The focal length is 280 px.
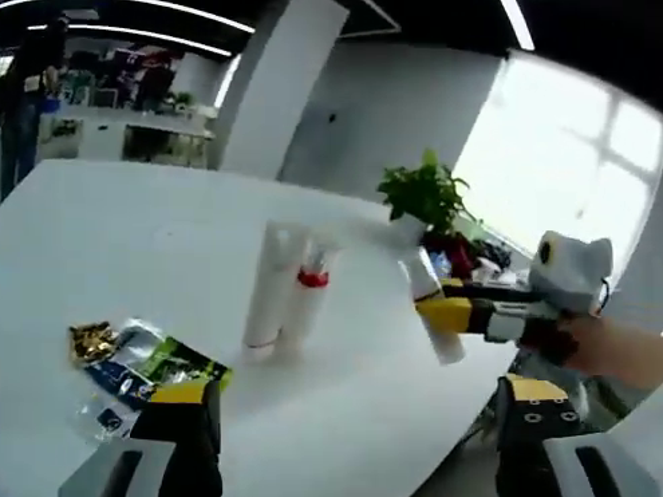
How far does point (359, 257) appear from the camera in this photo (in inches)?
31.26

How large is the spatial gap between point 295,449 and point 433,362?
1.028ft

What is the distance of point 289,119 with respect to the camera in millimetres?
2709

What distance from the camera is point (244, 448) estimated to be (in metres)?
0.217

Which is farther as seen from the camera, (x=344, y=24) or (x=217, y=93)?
(x=217, y=93)

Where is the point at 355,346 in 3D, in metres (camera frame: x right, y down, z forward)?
(0.037, 0.155, 0.432)

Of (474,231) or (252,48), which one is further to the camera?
(252,48)

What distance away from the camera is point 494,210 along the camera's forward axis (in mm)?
2017

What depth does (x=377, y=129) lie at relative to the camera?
2.739m

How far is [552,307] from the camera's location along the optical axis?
196mm

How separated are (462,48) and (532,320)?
9.700 feet

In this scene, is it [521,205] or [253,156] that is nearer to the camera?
[521,205]

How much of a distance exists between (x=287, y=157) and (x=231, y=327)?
349.7 centimetres

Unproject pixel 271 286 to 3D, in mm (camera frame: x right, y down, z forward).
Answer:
(-62, 38, 284)

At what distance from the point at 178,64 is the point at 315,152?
3666mm

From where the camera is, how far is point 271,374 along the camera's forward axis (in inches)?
12.68

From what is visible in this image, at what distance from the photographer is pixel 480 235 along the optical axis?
1.580 m

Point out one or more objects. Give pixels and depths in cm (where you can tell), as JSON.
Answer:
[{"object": "white counter", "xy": [56, 252]}, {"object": "tall white tube", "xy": [267, 286], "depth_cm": 28.2}, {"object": "red collar", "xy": [314, 279], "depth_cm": 31.8}]
